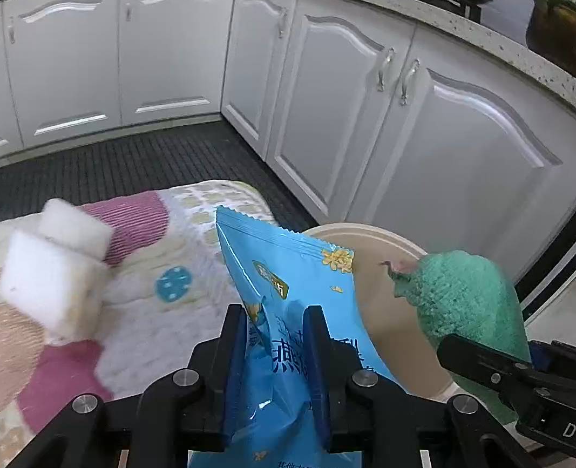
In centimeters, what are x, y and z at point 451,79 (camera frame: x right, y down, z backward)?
(31.2, -29.3, -52.6)

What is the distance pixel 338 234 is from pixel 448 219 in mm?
327

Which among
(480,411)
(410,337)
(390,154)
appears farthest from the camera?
(390,154)

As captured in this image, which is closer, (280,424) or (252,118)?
(280,424)

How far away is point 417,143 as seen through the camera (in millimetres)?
650

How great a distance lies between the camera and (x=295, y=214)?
3.666 ft

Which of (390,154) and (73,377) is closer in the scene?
(73,377)

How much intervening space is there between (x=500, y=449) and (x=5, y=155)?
1594 millimetres

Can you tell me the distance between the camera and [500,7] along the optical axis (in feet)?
2.40

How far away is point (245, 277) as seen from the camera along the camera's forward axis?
11.9cm

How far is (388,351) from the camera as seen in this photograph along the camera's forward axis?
0.52 m

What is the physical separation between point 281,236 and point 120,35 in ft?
4.23

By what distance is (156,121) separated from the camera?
1.34m

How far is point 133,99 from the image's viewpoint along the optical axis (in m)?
1.21

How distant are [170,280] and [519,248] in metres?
0.57

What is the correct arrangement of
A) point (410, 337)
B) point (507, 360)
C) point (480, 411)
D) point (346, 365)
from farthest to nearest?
point (410, 337)
point (507, 360)
point (346, 365)
point (480, 411)

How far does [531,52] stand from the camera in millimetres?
352

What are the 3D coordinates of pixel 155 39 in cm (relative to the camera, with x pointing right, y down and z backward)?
(-51.1, -77.0, -106.9)

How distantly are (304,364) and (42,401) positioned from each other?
19.1 cm

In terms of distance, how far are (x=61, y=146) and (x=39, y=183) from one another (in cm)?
23.3

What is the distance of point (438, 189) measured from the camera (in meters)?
0.64

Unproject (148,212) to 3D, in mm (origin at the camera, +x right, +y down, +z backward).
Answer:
(-132, -21, -296)

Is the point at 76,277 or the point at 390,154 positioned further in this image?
the point at 390,154
